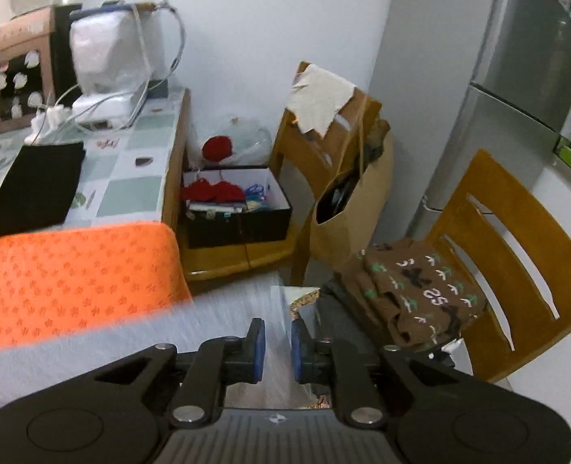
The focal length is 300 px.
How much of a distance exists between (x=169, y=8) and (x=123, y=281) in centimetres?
67.7

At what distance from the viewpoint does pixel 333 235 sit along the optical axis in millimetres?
660

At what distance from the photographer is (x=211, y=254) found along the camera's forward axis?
2.644 ft

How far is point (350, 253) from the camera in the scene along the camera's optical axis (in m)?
0.717

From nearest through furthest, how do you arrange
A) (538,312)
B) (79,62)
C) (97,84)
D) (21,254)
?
(21,254) < (538,312) < (79,62) < (97,84)

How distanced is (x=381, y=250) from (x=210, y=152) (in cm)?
63.0

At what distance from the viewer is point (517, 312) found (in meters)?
0.432

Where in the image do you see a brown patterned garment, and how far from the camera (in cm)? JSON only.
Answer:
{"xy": [416, 289], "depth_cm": 42.5}

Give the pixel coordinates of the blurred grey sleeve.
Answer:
(82, 346)

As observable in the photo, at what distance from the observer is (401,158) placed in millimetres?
906

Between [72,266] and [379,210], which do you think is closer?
[72,266]

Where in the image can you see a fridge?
(530, 81)

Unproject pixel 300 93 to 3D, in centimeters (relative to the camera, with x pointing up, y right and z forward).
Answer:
(44.3, 5.0, 89.4)

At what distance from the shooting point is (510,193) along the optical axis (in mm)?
477

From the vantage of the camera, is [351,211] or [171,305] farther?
[351,211]

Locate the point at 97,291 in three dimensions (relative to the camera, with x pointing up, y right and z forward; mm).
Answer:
(-63, -211, 288)

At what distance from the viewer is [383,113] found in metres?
0.973

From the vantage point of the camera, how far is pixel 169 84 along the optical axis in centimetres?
86.7

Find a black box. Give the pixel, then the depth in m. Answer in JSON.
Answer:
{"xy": [237, 207], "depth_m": 0.808}

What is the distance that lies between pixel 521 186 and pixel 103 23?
0.904m

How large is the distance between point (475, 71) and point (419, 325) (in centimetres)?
63.5
